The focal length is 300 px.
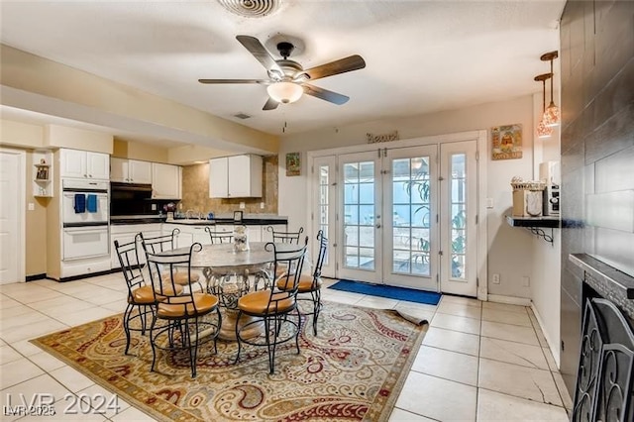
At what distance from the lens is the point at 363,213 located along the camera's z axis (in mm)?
4559

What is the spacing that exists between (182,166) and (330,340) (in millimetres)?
5801

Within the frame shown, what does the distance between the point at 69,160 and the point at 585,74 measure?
632cm

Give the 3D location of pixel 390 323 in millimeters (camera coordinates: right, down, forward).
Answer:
(749, 1141, 3000)

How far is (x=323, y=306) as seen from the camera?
3494 millimetres

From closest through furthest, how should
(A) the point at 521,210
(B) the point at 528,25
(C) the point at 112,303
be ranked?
1. (B) the point at 528,25
2. (A) the point at 521,210
3. (C) the point at 112,303

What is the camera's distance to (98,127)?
187 inches

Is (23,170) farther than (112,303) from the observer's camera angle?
Yes

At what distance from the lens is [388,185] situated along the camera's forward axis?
432 cm

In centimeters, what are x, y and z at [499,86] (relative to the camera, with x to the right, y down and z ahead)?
(197, -134, 318)

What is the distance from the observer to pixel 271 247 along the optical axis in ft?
10.0

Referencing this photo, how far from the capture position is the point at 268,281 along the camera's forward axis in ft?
9.54

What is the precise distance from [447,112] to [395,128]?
0.70 metres

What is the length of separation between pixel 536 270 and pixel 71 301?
557 cm

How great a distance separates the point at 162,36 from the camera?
2.23 m

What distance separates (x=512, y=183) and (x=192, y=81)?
137 inches

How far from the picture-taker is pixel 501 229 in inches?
143

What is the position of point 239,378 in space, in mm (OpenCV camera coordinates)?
(-541, 1169, 2059)

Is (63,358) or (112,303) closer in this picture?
(63,358)

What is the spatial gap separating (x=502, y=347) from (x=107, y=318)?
3.90 metres

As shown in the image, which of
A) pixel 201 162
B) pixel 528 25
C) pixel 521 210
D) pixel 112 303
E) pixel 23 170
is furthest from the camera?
pixel 201 162

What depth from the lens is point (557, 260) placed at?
2.23 m

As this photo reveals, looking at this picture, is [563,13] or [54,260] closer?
[563,13]
